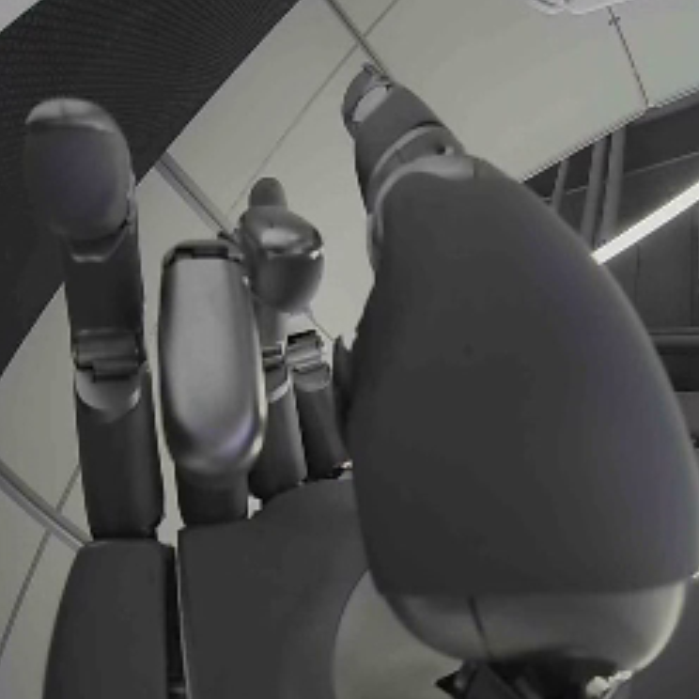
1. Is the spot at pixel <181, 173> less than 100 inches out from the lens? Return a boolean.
True
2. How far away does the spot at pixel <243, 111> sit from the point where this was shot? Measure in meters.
1.331 meters.
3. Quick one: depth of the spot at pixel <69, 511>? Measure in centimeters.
122.2 centimeters.
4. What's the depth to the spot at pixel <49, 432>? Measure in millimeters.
1140 millimeters.
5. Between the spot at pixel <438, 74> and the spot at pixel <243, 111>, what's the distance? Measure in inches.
35.5 inches.
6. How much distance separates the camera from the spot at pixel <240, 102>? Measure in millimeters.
1290 millimeters.
